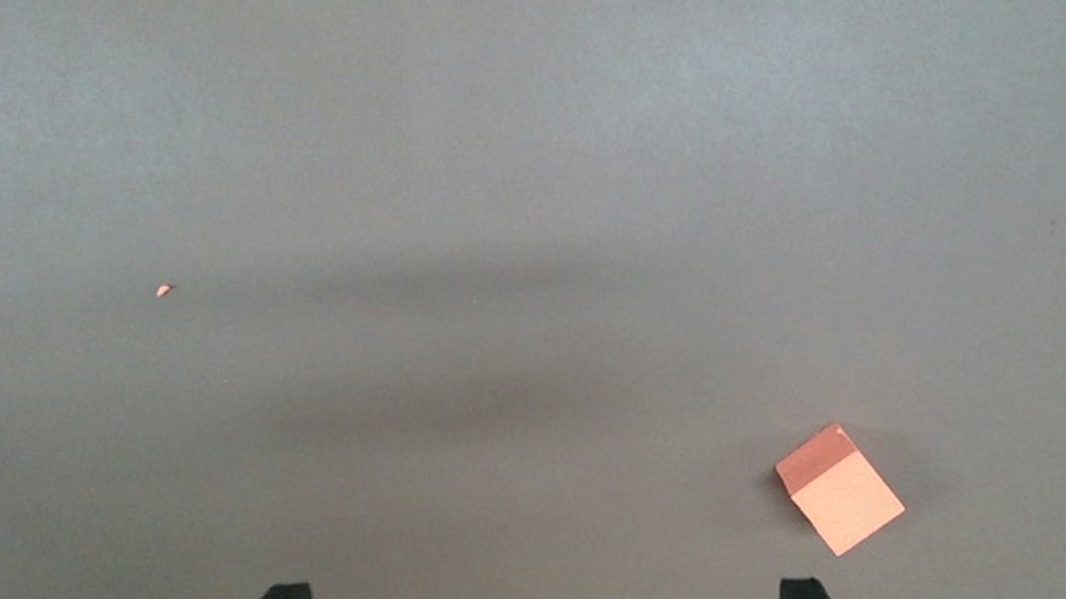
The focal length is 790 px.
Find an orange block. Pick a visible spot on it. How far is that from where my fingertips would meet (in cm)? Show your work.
Where the fingertips would meet: pixel (549, 593), depth ≈ 16.4 cm
Orange block: pixel (834, 485), depth ≈ 56.2 cm
Forward = object depth - fingertip depth = 56.2 - 16.4 = 39.8 cm
Right of the fingertips ≈ 17.7 cm
Down from the fingertips ≈ 6.8 cm
Distance = √(forward² + right² + down²) = √(39.8² + 17.7² + 6.8²) = 44.1 cm
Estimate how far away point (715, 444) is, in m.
0.63
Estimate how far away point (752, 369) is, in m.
0.61
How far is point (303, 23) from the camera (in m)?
0.57
